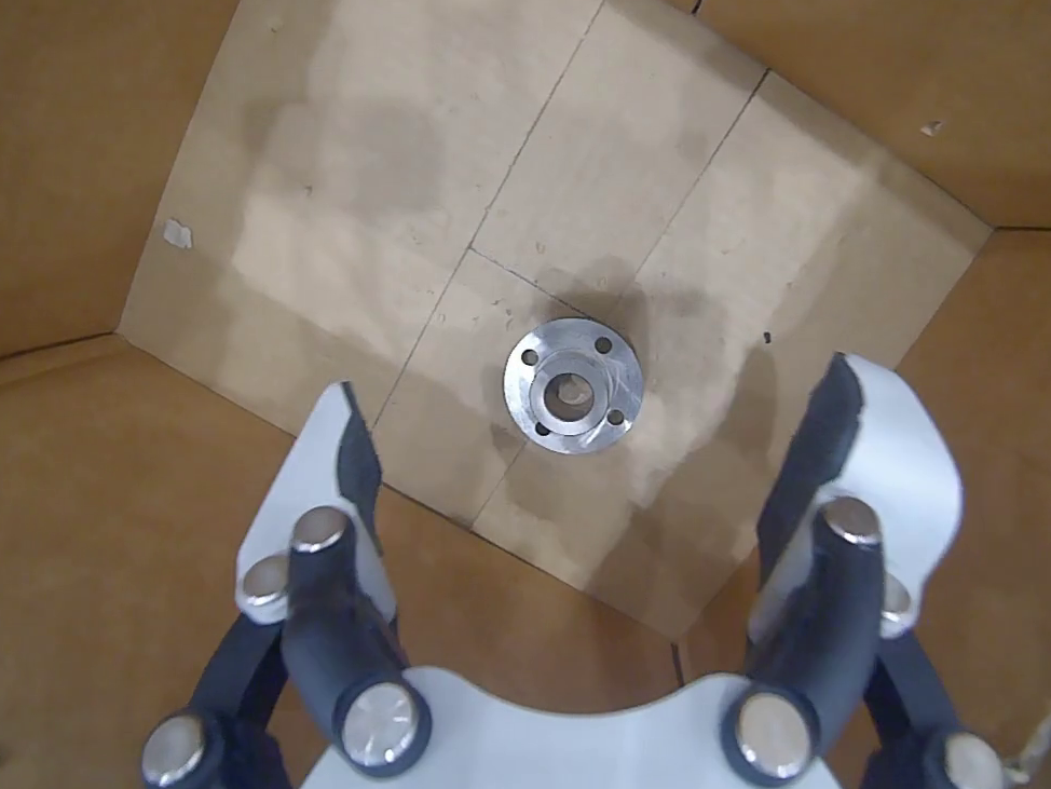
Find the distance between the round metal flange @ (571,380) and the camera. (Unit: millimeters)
207 mm.
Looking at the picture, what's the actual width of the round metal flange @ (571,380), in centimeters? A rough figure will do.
5 cm.
